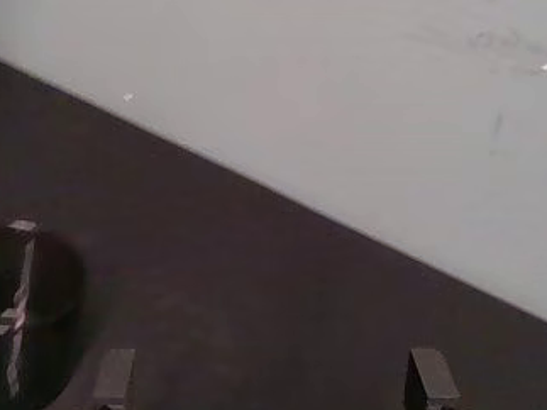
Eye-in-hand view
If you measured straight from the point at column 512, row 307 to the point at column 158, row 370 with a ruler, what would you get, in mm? It comes to 250 millimetres.
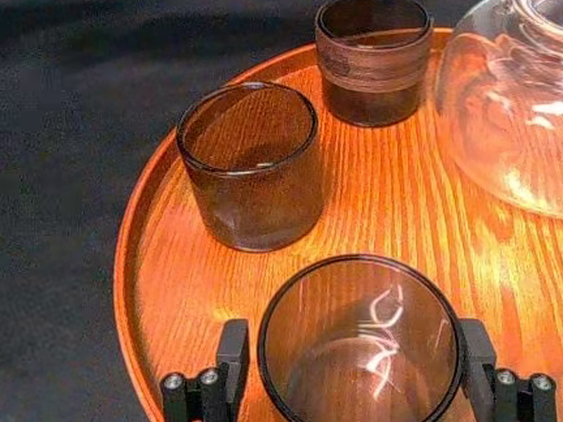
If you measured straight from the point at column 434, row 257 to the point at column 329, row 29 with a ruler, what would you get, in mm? It comes to 159 millimetres.
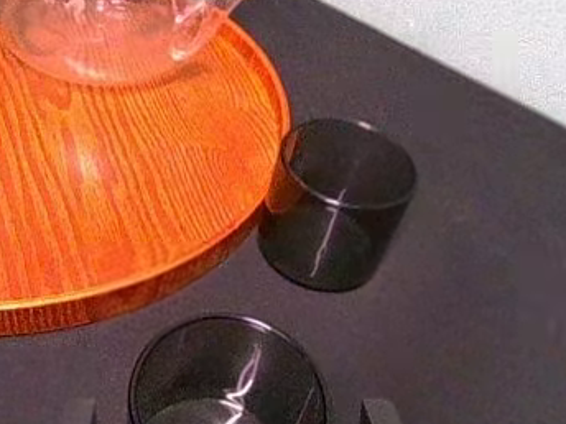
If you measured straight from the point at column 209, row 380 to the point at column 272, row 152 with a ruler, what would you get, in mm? It comes to 168 millimetres.
